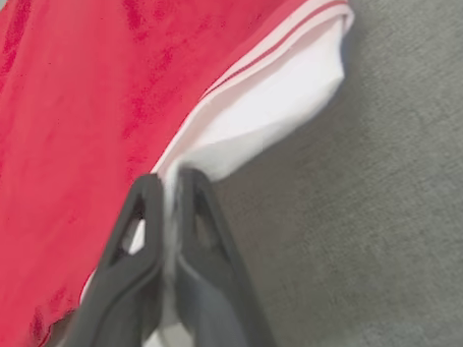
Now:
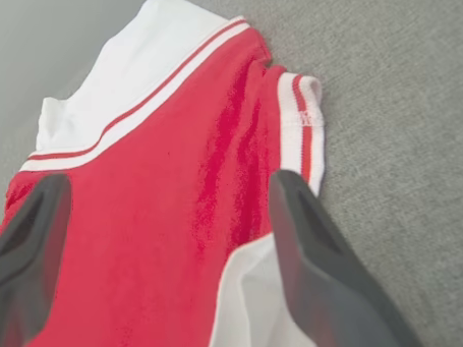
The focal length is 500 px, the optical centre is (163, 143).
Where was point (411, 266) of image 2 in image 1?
out of view
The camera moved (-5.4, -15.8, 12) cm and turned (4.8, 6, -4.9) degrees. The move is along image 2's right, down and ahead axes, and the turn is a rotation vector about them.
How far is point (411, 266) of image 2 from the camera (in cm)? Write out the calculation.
Same point in image 1: out of view, so can't triangulate
Depth by eye ≈ 14.0 cm
